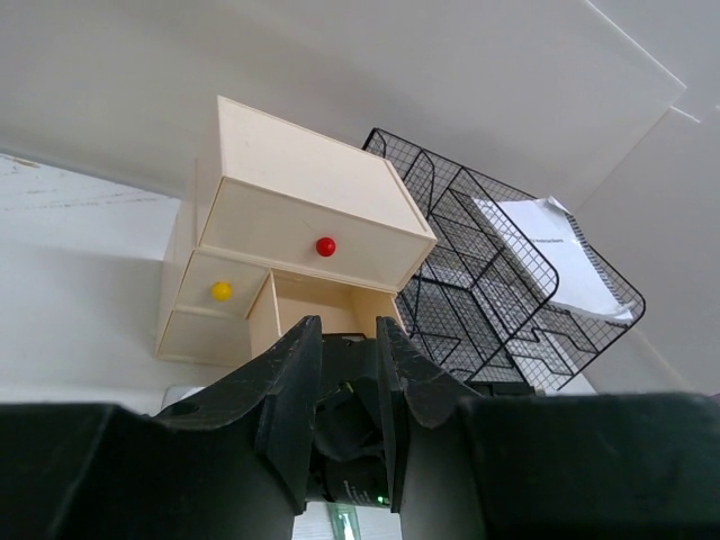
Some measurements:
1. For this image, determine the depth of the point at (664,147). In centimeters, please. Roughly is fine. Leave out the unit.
89
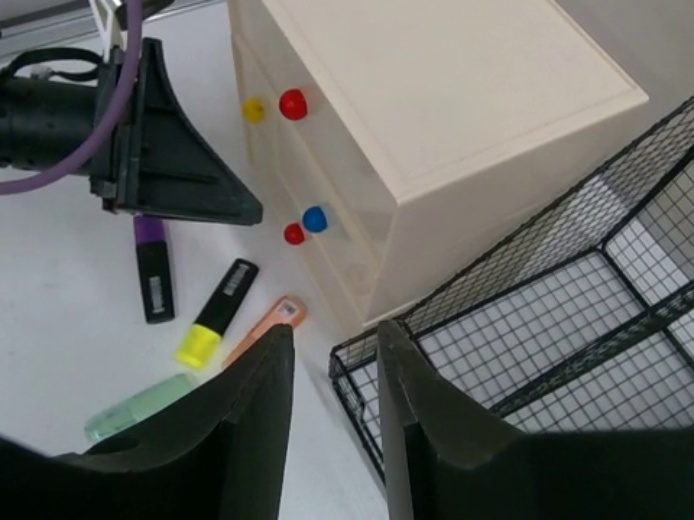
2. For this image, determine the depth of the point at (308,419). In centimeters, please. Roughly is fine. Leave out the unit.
46
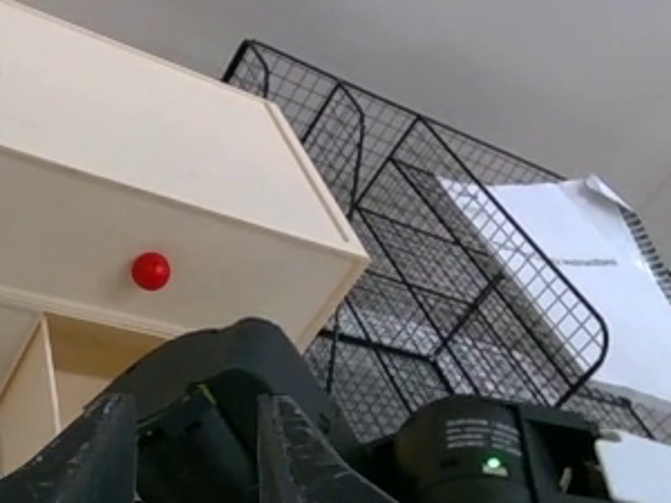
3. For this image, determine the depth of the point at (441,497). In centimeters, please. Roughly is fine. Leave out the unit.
27
